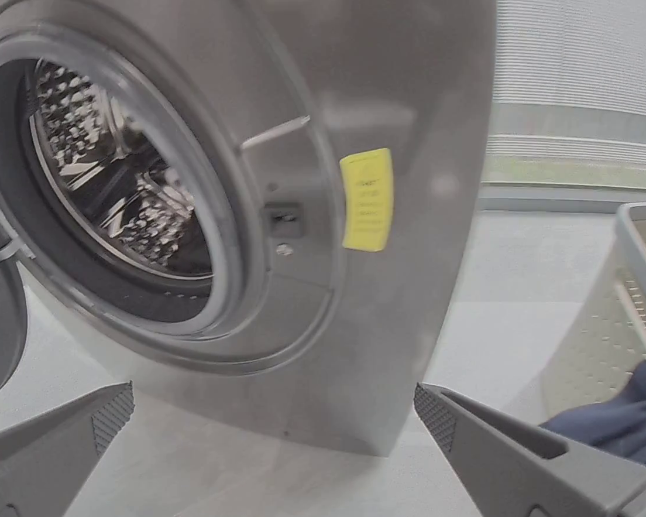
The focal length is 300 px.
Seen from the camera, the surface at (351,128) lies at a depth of 121mm.
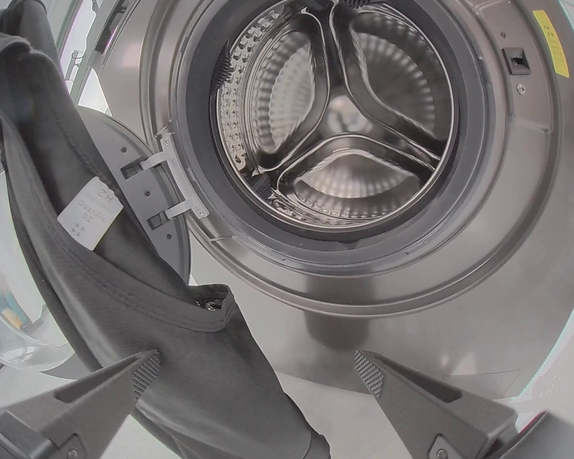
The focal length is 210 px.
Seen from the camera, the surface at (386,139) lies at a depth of 399mm.
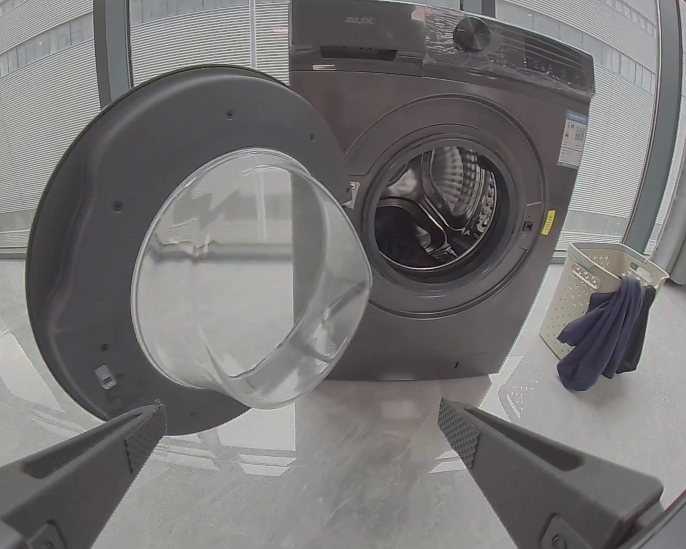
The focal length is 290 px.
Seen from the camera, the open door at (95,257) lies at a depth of 167mm.
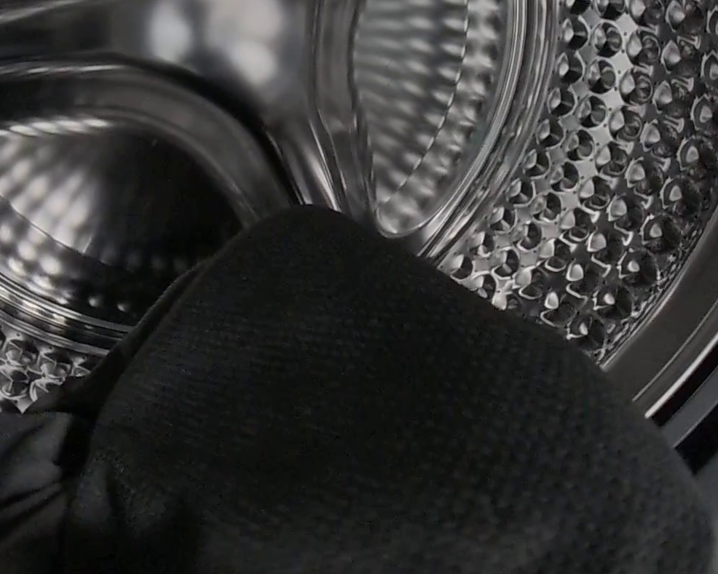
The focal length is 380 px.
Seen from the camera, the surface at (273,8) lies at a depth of 166mm.
